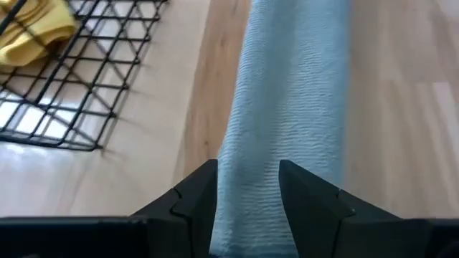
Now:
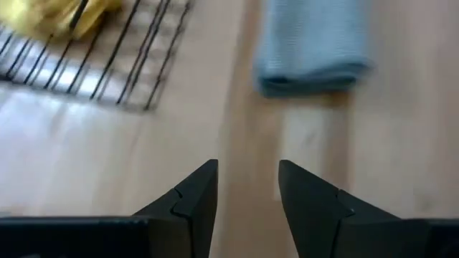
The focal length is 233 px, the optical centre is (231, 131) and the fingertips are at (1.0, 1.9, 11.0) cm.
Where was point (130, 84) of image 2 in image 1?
[76, 123]
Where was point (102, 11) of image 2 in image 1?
[50, 43]
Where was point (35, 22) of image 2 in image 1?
out of view
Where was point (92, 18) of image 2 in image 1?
[36, 51]
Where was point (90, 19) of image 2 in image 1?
[33, 52]
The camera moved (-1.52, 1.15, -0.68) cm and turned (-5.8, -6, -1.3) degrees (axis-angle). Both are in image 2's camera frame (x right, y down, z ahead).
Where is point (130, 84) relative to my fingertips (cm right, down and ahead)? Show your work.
In image 1: (76, 123)
Lens distortion: small
Corrected for the turn = (76, 123) rotated by (5.8, 6, 1.3) degrees = (108, 97)
Parallax in x = 108 - 130 = -22 px
Pixels from centre = 108 - 231 = -123 px
Depth = (focal length * move right - pixels from centre * move ahead) / parallax = (233 * (-1.52) - (-123) * (-0.68)) / (-22) = (-354.16 - 83.64) / (-22) = -437.8 / (-22) = 19.9 cm
Right of the camera = (x - centre x) * depth / focal length = (130 - 231) * 19.9 / 233 = -8.6 cm
Down from the camera = (y - centre y) * depth / focal length = (84 - 131) * 19.9 / 233 = -4.0 cm
From the fingertips = (right, down, depth) - fingertips = (-8.6, -4.0, 19.9) - (1.0, 1.9, 11.0) = (-9.6, -5.9, 8.9) cm
If I closed now, would that point be between the fingertips? no
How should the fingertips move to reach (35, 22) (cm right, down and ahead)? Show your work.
In image 1: out of view, so can't triangulate
Depth by eye ≈ 20.3 cm
Right of the camera ≈ -17.3 cm
Down from the camera ≈ -9.6 cm
From the fingertips = (right, down, depth) - fingertips = (-17.3, -9.6, 20.3) - (1.0, 1.9, 11.0) = (-18.3, -11.5, 9.3) cm
If I closed now, would that point be between the fingertips? no
